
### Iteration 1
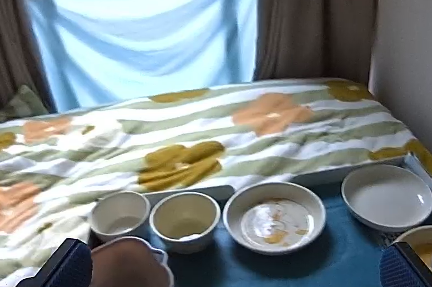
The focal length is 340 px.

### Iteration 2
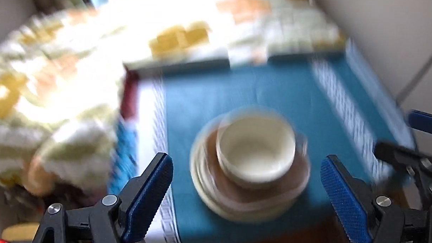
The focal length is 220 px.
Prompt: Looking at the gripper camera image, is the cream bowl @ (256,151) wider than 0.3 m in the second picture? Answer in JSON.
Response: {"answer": false}

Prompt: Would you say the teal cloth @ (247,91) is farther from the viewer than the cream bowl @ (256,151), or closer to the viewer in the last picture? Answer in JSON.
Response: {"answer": "farther"}

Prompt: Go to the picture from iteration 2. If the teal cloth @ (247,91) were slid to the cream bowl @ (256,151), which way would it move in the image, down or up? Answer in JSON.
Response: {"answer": "down"}

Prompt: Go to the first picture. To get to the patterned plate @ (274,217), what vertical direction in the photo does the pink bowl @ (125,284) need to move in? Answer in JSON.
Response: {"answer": "up"}

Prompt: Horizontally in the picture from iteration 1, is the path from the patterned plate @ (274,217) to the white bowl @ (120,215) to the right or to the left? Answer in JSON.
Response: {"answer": "left"}

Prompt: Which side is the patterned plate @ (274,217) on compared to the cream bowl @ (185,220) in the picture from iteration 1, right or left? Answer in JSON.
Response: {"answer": "right"}

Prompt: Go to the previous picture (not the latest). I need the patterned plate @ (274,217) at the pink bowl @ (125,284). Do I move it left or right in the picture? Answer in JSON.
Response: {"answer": "left"}

